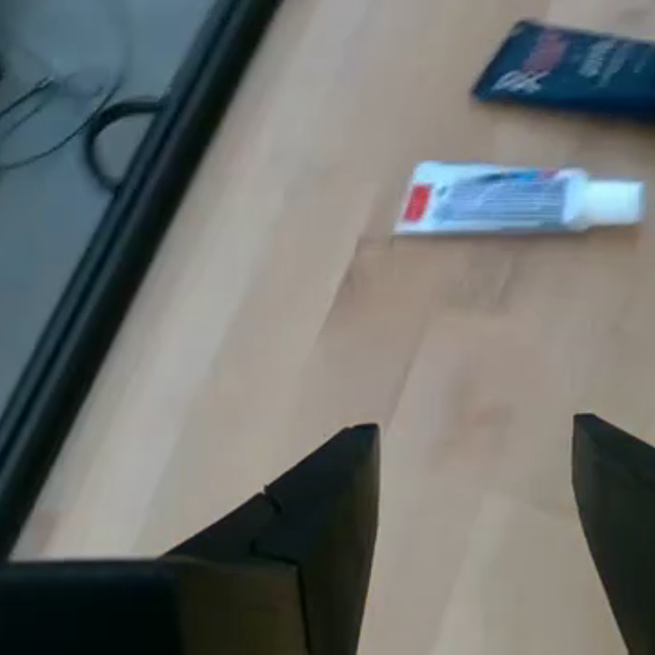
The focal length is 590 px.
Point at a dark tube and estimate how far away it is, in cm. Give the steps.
Position in the image: (601, 80)
Opposite edges: (595, 116), (608, 35)
Size in the image = √((608 - 595)² + (116 - 35)²) = 82 px
Actual size ≈ 3.4 cm
Depth = focal length · actual size / size in the image = 590 · 3.4 / 82 = 24.5 cm
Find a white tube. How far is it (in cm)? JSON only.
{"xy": [513, 201], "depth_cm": 23.5}
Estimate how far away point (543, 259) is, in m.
0.243
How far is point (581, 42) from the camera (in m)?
0.251
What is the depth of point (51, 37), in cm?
185.3
